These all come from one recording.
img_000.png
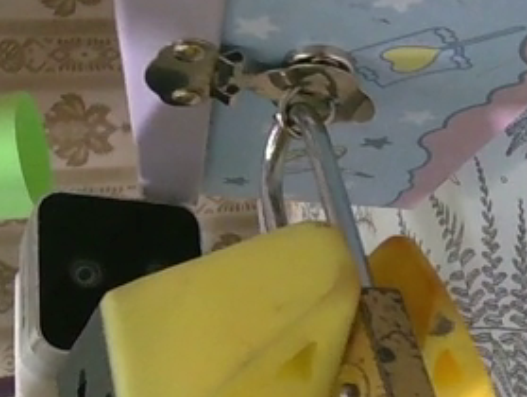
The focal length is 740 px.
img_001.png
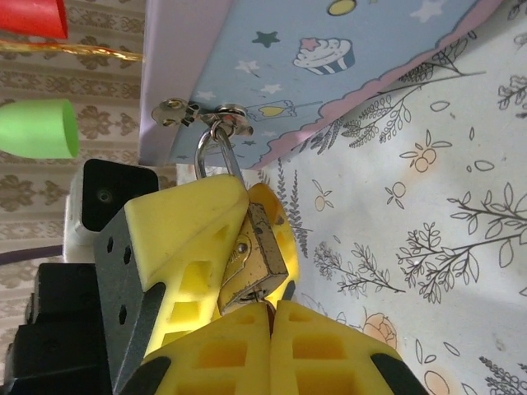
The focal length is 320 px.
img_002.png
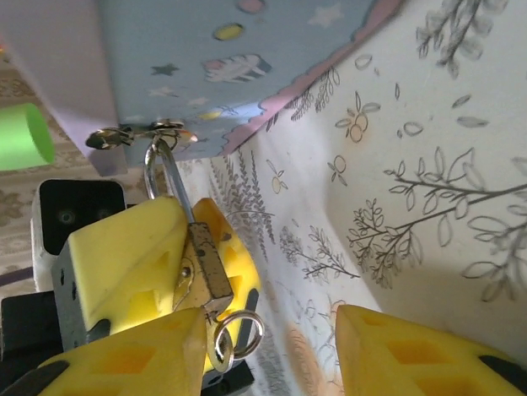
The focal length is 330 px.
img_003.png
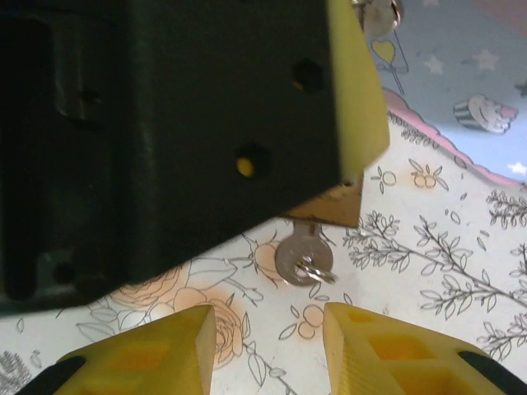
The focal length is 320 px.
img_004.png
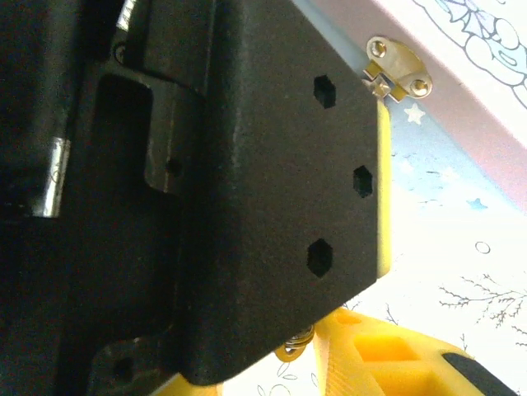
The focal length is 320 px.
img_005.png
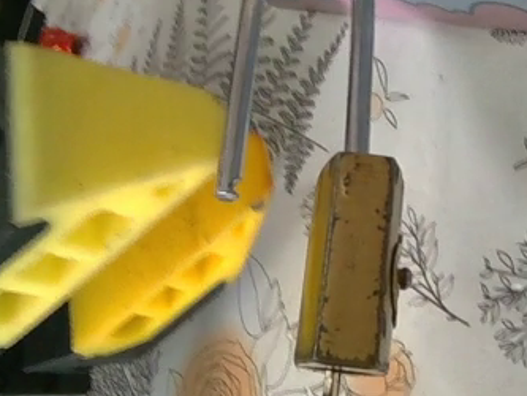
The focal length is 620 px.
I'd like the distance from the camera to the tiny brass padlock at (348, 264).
0.074 meters
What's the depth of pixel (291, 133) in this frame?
0.177 meters
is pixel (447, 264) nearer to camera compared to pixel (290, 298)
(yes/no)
Yes
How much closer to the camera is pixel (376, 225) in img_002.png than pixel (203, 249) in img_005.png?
0.044 meters
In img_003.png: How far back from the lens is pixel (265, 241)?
0.133 meters
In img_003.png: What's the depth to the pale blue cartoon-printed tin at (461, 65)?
0.141 meters
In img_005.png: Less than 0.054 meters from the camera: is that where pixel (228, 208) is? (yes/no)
No
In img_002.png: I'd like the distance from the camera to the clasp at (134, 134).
0.119 meters
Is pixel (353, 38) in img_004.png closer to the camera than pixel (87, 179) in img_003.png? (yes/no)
No
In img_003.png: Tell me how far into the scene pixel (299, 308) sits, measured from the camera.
0.128 meters
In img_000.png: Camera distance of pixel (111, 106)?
0.741 meters
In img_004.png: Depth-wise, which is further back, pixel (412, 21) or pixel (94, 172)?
Pixel (412, 21)
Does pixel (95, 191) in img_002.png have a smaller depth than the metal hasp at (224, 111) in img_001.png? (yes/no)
No
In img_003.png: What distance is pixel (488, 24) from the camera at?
0.143 meters
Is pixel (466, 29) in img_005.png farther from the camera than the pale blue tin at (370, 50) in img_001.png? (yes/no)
Yes
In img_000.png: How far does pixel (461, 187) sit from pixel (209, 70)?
0.112 meters
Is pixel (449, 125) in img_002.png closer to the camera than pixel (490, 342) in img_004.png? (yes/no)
Yes
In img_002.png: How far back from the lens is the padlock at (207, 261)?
0.097 meters
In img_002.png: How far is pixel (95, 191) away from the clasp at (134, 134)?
0.077 meters
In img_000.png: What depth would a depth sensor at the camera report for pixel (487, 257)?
0.199 meters
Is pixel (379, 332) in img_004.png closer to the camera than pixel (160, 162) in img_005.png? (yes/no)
Yes
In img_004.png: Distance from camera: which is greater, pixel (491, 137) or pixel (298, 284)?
Pixel (491, 137)
